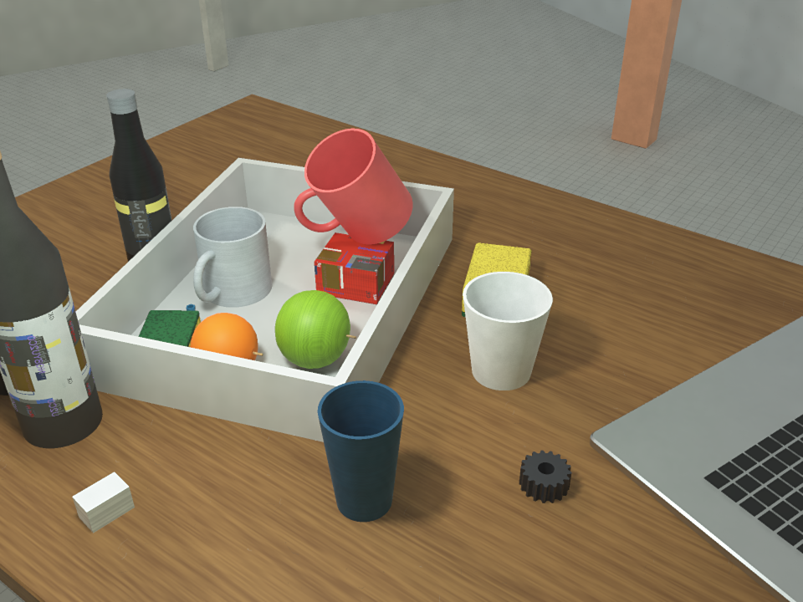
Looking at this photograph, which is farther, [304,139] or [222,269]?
[304,139]

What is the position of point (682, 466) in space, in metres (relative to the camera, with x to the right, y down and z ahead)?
(0.256, 0.150, 0.789)

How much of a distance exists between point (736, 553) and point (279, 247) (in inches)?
25.80

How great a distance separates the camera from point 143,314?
984 mm

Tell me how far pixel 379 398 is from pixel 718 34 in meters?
3.315

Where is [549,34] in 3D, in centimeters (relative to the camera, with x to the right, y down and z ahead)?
(69.9, -125.4, 407.7)

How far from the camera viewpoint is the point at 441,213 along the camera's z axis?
1.050 m

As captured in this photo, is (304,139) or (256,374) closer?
(256,374)

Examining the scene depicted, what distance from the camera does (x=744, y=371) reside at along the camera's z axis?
0.898m

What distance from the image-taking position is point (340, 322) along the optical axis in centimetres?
88.2

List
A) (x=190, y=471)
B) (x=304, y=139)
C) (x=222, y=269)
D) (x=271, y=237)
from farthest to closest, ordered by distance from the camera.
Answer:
(x=304, y=139) > (x=271, y=237) > (x=222, y=269) > (x=190, y=471)

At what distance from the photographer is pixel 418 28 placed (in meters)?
4.162

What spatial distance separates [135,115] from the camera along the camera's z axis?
954 millimetres

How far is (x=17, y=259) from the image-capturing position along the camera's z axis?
0.719 meters

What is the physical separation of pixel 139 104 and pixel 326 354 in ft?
9.236

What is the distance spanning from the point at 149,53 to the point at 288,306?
3349 millimetres

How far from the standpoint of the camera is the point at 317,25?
419.6 cm
